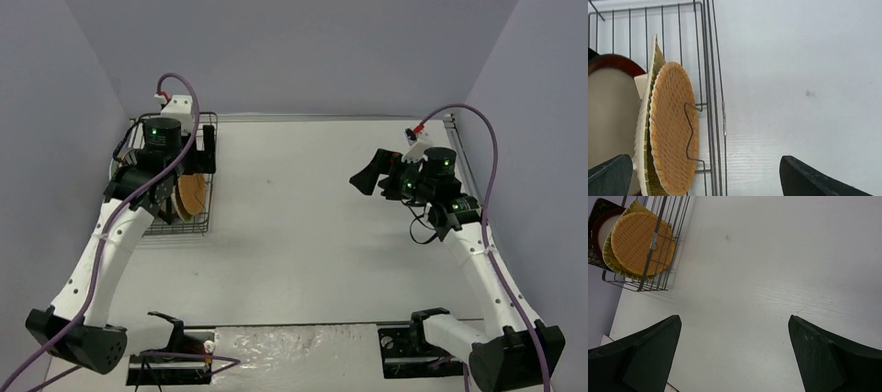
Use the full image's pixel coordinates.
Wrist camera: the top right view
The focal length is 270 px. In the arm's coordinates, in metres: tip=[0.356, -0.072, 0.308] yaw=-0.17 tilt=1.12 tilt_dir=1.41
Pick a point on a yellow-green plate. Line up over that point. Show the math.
Yellow-green plate: at (654, 191)
Spot straight below the gripper: (718, 181)
Error right in the image: about -0.067 m
Error up in the image: about -0.016 m
Image right, in the arm's axes = (cos(yaw), sin(yaw)) = (cos(-0.17), sin(-0.17)) = (0.986, -0.169)
Image up, in the arm's axes = (-sin(yaw), cos(yaw)) = (0.169, 0.986)
Move = error right * image right + error up * image up = -0.067 * (0.986, -0.169) + (-0.016) * (0.169, 0.986) = (-0.069, -0.004) m
Goal = tip + move = (0.356, -0.072) + (-0.069, -0.004) = (0.287, -0.076) m
Length of the move = sqrt((-0.069)^2 + (-0.004)^2) = 0.069 m
Already lined up (within 0.02 m)? 0.069 >= 0.02, so no
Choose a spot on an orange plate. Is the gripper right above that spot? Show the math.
Orange plate: at (674, 129)
Spot straight below the gripper: (718, 181)
Error right in the image: about -0.053 m
Error up in the image: about 0.061 m
Image right, in the arm's axes = (cos(yaw), sin(yaw)) = (cos(-0.17), sin(-0.17)) = (0.986, -0.169)
Image up, in the arm's axes = (-sin(yaw), cos(yaw)) = (0.169, 0.986)
Move = error right * image right + error up * image up = -0.053 * (0.986, -0.169) + 0.061 * (0.169, 0.986) = (-0.042, 0.069) m
Goal = tip + move = (0.356, -0.072) + (-0.042, 0.069) = (0.314, -0.003) m
Length of the move = sqrt((-0.042)^2 + 0.069^2) = 0.081 m
Lined up (within 0.02 m)? 0.081 >= 0.02, so no
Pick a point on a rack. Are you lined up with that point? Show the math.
Rack: at (721, 167)
Spot straight below the gripper: (718, 181)
Error right in the image: about 0.005 m
Error up in the image: about 0.024 m
Image right, in the arm's axes = (cos(yaw), sin(yaw)) = (cos(-0.17), sin(-0.17)) = (0.986, -0.169)
Image up, in the arm's axes = (-sin(yaw), cos(yaw)) = (0.169, 0.986)
Move = error right * image right + error up * image up = 0.005 * (0.986, -0.169) + 0.024 * (0.169, 0.986) = (0.009, 0.023) m
Goal = tip + move = (0.356, -0.072) + (0.009, 0.023) = (0.365, -0.049) m
Length of the move = sqrt(0.009^2 + 0.023^2) = 0.025 m
Lined up (within 0.02 m)? 0.025 >= 0.02, so no
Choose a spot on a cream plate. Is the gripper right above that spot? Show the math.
Cream plate: at (602, 122)
Spot straight below the gripper: (718, 181)
Error right in the image: about -0.136 m
Error up in the image: about 0.064 m
Image right, in the arm's axes = (cos(yaw), sin(yaw)) = (cos(-0.17), sin(-0.17)) = (0.986, -0.169)
Image up, in the arm's axes = (-sin(yaw), cos(yaw)) = (0.169, 0.986)
Move = error right * image right + error up * image up = -0.136 * (0.986, -0.169) + 0.064 * (0.169, 0.986) = (-0.123, 0.086) m
Goal = tip + move = (0.356, -0.072) + (-0.123, 0.086) = (0.233, 0.014) m
Length of the move = sqrt((-0.123)^2 + 0.086^2) = 0.150 m
Lined up (within 0.02 m)? 0.150 >= 0.02, so no
